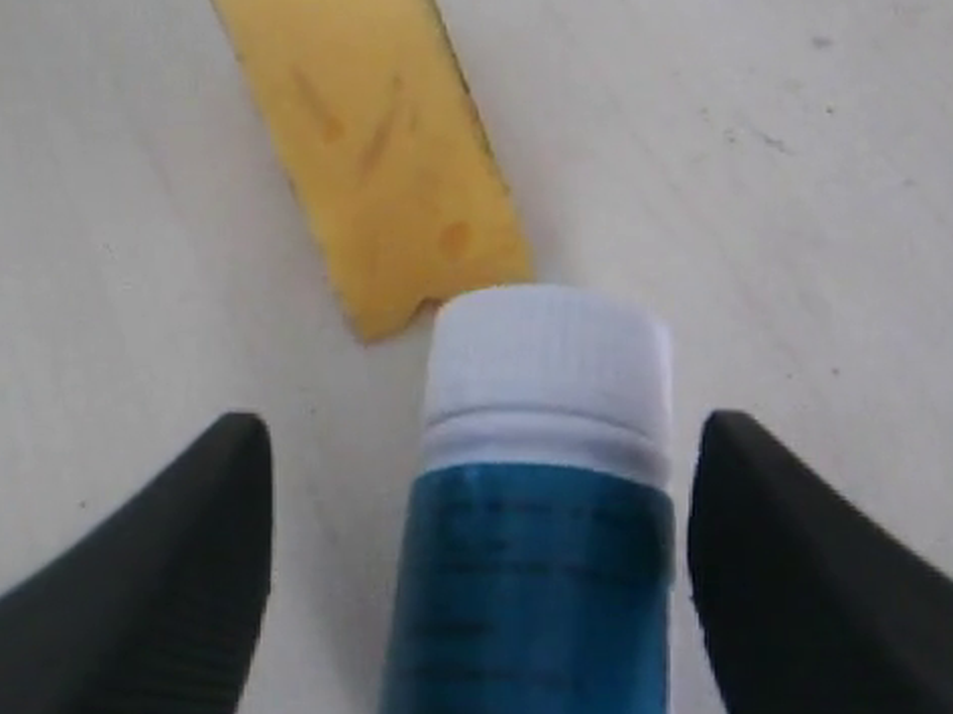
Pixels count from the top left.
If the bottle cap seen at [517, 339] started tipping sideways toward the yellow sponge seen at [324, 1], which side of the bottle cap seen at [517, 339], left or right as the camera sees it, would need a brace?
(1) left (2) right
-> (1) left
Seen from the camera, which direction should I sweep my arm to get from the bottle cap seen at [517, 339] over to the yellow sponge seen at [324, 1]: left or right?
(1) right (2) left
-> (2) left
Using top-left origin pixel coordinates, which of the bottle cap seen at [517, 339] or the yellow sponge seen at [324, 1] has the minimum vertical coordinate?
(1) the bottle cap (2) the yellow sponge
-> (2) the yellow sponge
